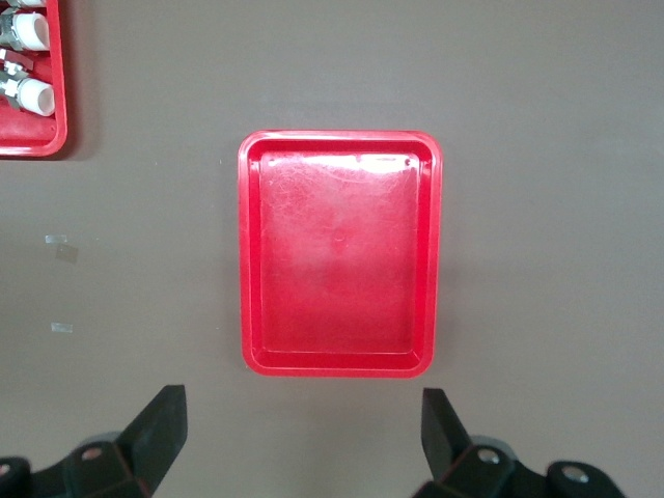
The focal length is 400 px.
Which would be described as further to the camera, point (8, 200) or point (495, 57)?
point (8, 200)

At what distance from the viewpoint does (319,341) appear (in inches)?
22.83

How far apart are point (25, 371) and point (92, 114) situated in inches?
15.60

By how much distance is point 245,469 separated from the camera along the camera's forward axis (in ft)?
2.009

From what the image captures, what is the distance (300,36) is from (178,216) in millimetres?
293

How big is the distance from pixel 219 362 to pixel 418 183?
15.15 inches

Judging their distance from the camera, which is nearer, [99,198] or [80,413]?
[99,198]

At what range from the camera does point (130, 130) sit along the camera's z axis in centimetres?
54.7

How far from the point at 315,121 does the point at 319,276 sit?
21.1 centimetres

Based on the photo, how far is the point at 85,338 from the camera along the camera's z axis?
1.933ft

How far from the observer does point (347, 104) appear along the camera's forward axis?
536 millimetres

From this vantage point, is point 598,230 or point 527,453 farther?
point 527,453

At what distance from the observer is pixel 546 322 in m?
0.570

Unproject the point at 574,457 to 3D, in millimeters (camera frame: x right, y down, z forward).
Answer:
(360, 310, 597)

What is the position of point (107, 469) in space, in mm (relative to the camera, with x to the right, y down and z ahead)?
(-57, 55, 100)

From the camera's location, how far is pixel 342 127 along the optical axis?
0.540 metres

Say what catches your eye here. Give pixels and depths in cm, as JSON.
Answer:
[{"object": "red tray", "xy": [248, 259], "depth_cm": 53.7}]

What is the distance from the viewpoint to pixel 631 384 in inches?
22.81
